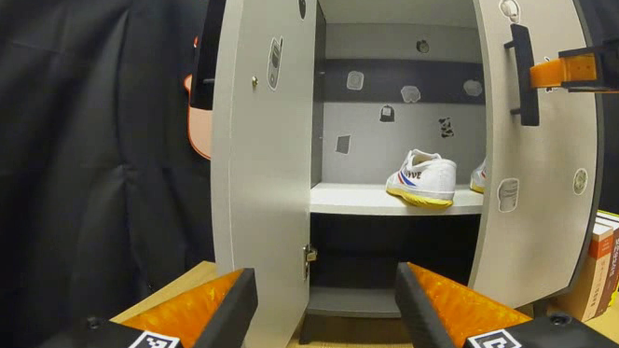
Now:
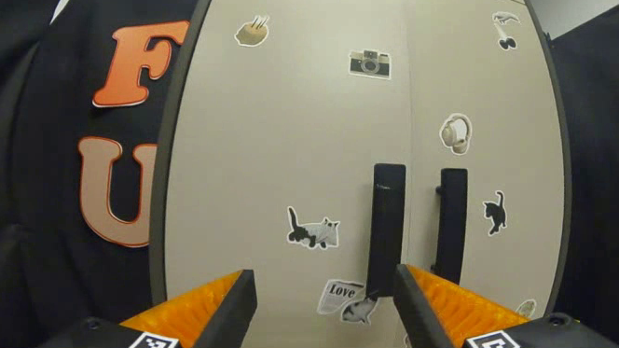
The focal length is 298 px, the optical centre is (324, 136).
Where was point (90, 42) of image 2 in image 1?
[179, 5]
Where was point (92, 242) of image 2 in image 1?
[199, 170]
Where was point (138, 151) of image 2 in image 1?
hidden
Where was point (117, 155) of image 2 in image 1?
hidden
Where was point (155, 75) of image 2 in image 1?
hidden
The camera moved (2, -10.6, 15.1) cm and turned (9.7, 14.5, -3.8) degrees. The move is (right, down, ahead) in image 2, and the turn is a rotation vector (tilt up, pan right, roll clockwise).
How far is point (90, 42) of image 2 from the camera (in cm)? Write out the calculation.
Match in image 1: (179, 5)
Lens distortion: too large to triangulate
Depth by eye ≈ 73.1 cm
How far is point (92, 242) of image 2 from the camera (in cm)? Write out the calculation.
Match in image 1: (199, 170)
Lens distortion: too large to triangulate
Depth by eye ≈ 62.1 cm
